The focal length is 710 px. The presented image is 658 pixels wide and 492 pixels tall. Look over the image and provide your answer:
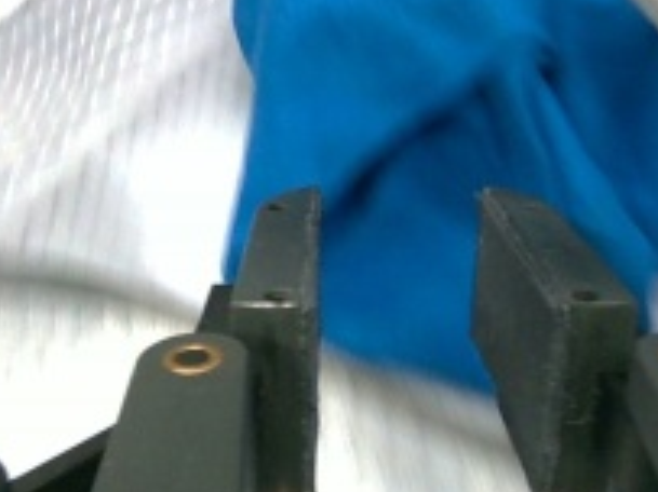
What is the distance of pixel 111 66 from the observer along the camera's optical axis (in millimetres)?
199

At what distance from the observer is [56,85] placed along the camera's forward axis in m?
0.198

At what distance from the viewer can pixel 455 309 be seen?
11.8cm

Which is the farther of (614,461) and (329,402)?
(329,402)

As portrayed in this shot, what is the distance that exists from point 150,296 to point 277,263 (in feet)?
0.264

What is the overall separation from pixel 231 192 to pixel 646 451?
0.117 metres

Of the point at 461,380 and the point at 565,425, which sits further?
the point at 461,380

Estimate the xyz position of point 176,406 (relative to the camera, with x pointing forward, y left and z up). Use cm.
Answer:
(6.3, 1.3, -1.4)

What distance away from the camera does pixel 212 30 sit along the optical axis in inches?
7.90

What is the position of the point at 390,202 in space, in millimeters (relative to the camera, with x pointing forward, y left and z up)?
(127, -11, 8)

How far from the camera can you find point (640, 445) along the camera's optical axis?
7.0cm

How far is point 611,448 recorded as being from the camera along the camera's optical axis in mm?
76

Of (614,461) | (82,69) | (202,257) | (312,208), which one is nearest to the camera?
(614,461)

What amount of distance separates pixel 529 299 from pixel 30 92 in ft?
0.550

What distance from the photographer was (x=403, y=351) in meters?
0.116

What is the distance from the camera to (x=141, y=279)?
15.8 centimetres

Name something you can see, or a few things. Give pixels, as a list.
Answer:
- mesh bag (43, 56)
- blue cloth (432, 56)

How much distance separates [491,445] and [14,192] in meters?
0.128
